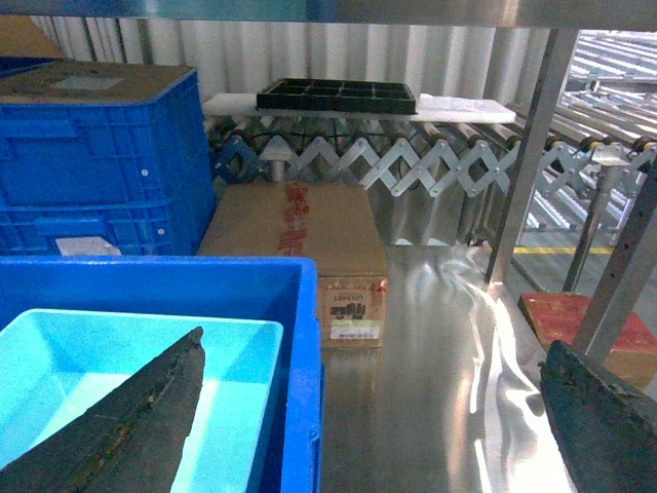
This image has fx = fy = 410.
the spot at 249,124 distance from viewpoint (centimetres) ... 119.7
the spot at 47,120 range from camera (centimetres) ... 59.3
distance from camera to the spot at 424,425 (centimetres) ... 71.1
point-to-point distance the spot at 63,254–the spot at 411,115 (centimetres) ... 92.7
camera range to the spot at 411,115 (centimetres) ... 118.1
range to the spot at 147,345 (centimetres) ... 51.4
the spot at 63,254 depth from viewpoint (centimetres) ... 71.0
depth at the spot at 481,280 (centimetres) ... 104.7
